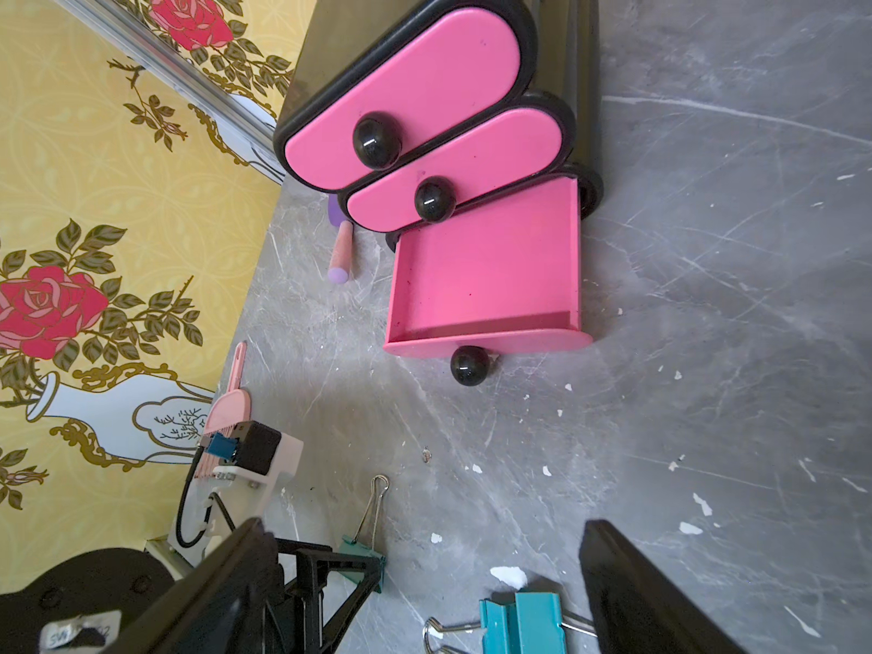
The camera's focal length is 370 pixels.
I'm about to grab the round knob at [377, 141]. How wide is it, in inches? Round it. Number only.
1
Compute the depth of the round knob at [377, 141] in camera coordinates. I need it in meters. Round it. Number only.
0.22
